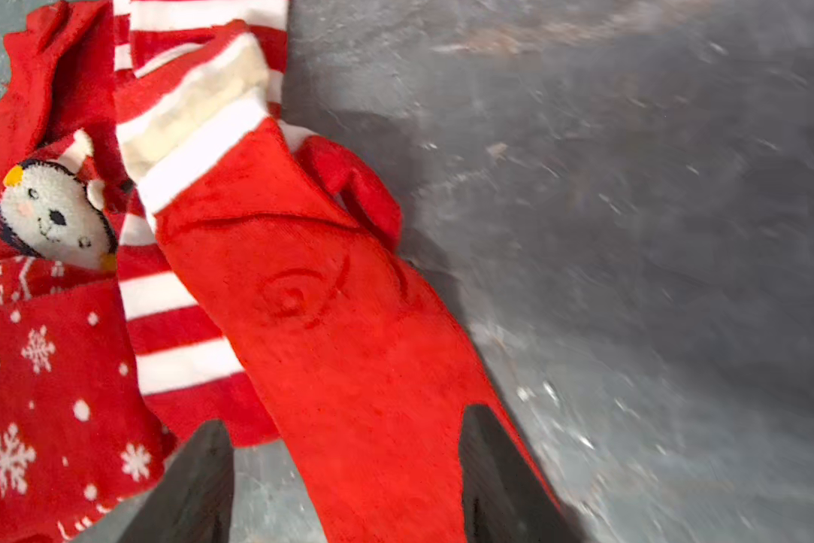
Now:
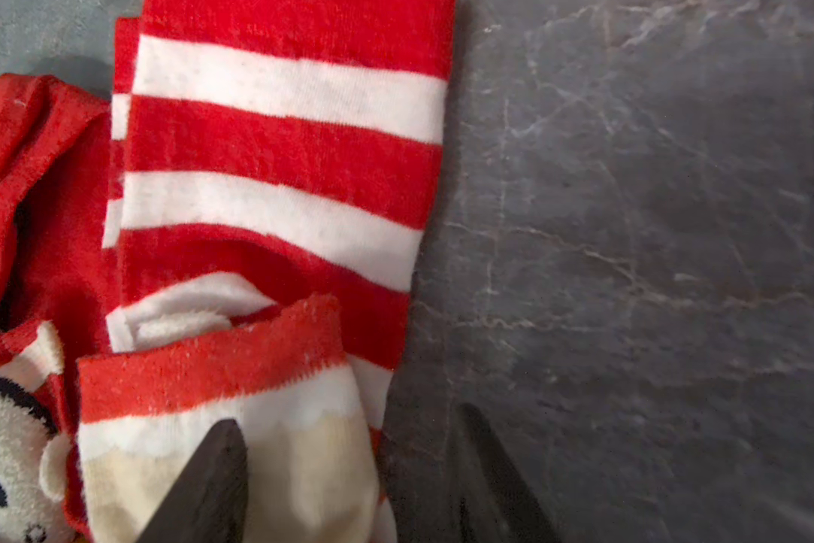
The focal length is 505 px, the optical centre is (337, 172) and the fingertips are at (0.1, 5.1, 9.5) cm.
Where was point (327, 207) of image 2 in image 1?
out of view
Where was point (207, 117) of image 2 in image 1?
out of view
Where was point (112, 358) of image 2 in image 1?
[135, 82]
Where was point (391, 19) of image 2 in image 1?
out of view
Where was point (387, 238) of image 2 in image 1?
[271, 6]
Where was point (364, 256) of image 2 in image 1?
[261, 17]
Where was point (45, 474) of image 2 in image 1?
[91, 195]
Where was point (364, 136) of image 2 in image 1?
out of view
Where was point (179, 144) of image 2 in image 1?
out of view
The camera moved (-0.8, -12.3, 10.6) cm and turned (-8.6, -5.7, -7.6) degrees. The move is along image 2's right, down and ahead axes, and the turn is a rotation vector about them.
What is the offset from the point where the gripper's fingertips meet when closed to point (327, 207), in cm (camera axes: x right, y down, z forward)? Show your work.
Match in image 1: out of view, so can't triangulate
Estimated depth ≈ 12.2 cm
Right of the camera = (x - centre x) * depth / focal length = (327 - 337) * 12.2 / 505 = -0.2 cm
Down from the camera = (y - centre y) * depth / focal length = (207 - 172) * 12.2 / 505 = 0.8 cm
From the fingertips = (right, down, depth) - fingertips = (-0.2, 0.8, 12.2) - (0.1, 5.1, 9.5) = (-0.3, -4.3, 2.7) cm
If I closed now, would that point be between the fingertips? no
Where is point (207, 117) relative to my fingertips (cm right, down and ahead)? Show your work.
Match in image 1: out of view, so can't triangulate
Estimated depth ≈ 12.8 cm
Right of the camera = (x - centre x) * depth / focal length = (207 - 337) * 12.8 / 505 = -3.3 cm
Down from the camera = (y - centre y) * depth / focal length = (117 - 172) * 12.8 / 505 = -1.4 cm
From the fingertips = (right, down, depth) - fingertips = (-3.3, -1.4, 12.8) - (0.1, 5.1, 9.5) = (-3.4, -6.5, 3.3) cm
If I closed now, would that point be between the fingertips? no
